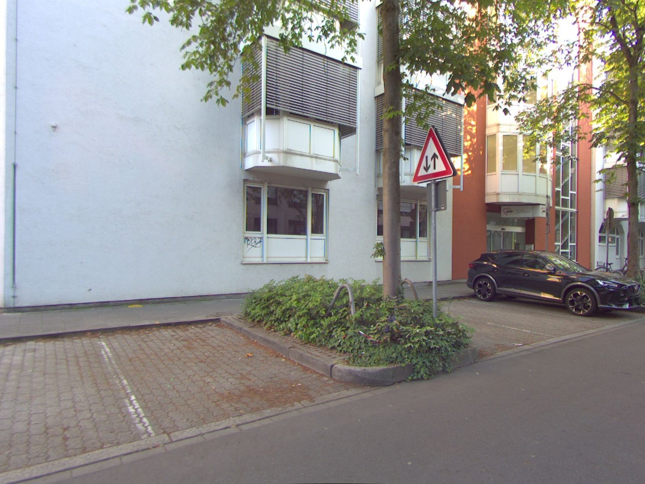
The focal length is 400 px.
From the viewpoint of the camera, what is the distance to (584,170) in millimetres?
22982

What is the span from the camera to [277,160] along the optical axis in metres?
9.89

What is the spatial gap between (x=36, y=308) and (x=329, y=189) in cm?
767

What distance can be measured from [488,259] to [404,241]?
324cm

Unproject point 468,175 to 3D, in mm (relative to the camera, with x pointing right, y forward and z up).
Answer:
(6202, 16632, 2718)

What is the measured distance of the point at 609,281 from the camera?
938 cm

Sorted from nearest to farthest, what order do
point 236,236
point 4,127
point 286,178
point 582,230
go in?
point 4,127 < point 236,236 < point 286,178 < point 582,230

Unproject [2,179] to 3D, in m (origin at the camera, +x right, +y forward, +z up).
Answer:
(-6.11, 7.84, 1.15)

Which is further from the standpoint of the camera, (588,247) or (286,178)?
(588,247)

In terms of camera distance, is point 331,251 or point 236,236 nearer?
point 236,236

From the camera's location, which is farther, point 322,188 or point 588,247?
point 588,247

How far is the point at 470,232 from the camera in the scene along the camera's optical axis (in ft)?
54.3

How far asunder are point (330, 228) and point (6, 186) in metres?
7.66

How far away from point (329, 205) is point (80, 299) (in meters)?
6.77

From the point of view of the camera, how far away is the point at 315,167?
1043cm

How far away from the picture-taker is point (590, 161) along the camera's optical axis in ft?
75.8

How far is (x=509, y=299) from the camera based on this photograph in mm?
11579

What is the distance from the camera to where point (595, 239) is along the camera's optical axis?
23454mm

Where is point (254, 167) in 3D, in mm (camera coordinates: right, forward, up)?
(-1817, 10686, 1904)

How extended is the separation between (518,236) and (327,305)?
57.4 ft

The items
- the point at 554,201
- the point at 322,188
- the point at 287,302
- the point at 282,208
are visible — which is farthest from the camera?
the point at 554,201

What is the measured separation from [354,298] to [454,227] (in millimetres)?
11261

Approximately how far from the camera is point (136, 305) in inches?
342
